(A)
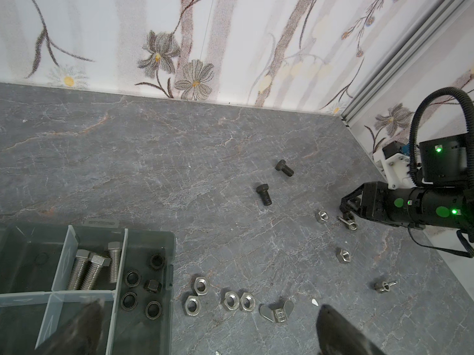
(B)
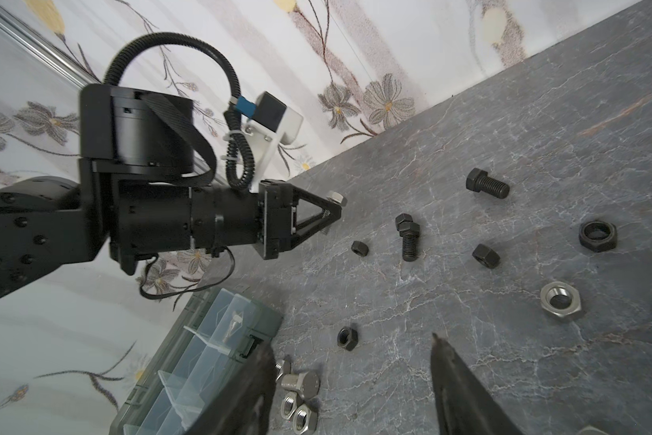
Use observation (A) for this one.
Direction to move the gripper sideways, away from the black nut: right.
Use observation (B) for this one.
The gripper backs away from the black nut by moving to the left.
